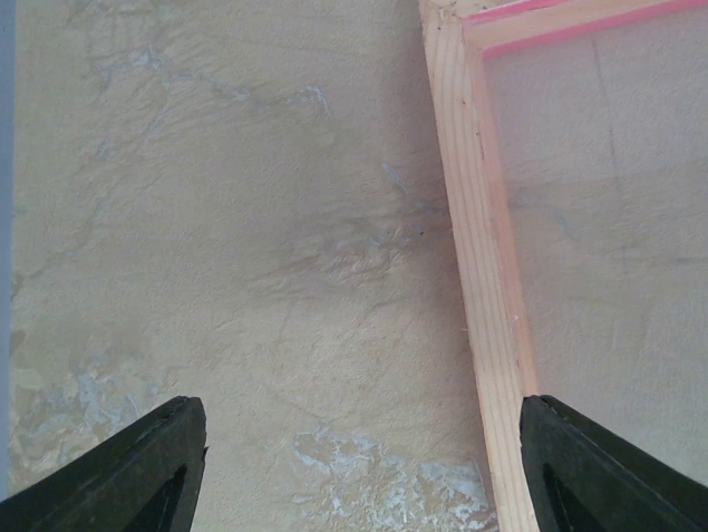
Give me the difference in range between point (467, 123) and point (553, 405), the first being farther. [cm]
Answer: 6.5
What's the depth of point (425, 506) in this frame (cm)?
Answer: 16.0
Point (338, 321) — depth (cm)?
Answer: 17.3
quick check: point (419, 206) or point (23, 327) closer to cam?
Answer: point (419, 206)
